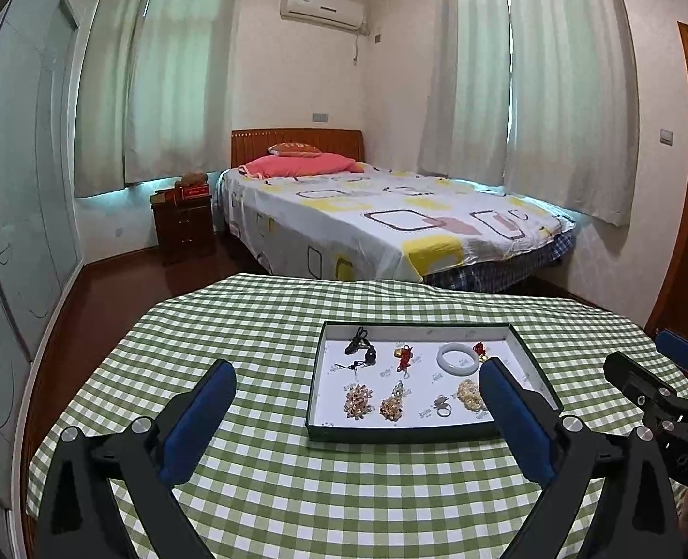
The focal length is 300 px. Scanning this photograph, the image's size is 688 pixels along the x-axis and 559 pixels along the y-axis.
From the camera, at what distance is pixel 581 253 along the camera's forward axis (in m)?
1.422

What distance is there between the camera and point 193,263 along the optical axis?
204.3 centimetres

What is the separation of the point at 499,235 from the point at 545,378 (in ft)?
2.639

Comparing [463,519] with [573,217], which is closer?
[463,519]

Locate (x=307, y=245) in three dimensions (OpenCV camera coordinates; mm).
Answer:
(-132, -122, 1081)

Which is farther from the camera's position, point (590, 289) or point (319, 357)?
point (590, 289)

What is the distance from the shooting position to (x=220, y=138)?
208.9 cm

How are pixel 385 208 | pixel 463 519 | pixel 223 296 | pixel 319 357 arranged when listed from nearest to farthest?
pixel 463 519
pixel 319 357
pixel 223 296
pixel 385 208

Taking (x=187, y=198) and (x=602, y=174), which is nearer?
(x=602, y=174)

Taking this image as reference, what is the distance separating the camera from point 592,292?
4.585ft

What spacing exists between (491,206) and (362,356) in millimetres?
1251

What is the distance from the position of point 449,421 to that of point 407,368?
0.375 ft

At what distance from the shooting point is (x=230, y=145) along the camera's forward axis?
2154mm

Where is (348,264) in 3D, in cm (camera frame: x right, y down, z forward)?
(1.4, -4.4, 89.8)

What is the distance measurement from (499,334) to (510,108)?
185.3 cm

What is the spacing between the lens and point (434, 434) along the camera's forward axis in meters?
0.298

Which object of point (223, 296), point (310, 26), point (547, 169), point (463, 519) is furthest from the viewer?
point (310, 26)

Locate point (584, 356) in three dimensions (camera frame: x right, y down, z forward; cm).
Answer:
(45.9, 15.0, 42.0)

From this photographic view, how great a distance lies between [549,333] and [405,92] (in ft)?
8.398

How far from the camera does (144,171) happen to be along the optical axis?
182.2 centimetres

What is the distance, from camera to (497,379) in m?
0.095

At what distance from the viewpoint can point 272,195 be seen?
1380mm

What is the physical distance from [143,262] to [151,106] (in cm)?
126.0
